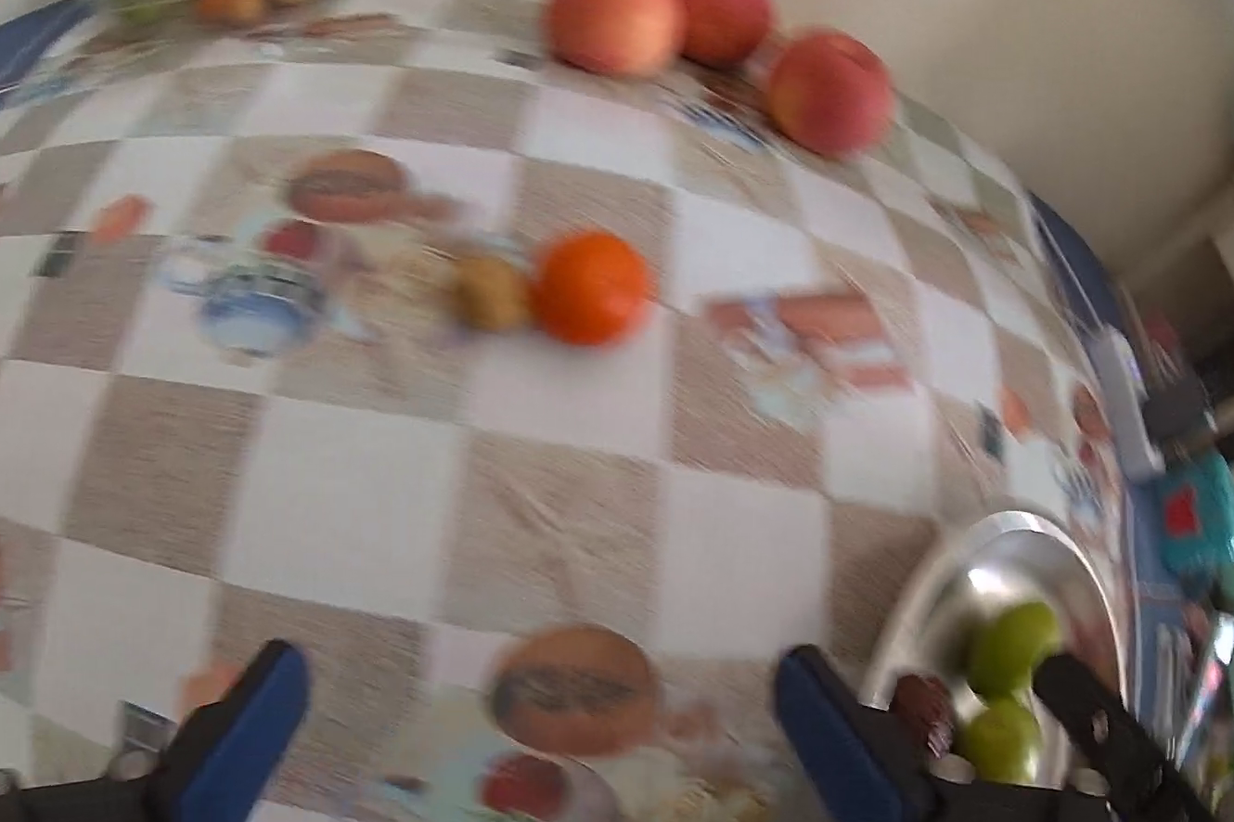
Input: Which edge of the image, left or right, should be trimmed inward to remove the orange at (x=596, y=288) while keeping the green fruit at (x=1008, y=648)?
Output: left
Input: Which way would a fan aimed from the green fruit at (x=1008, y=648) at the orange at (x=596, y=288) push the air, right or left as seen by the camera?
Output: left
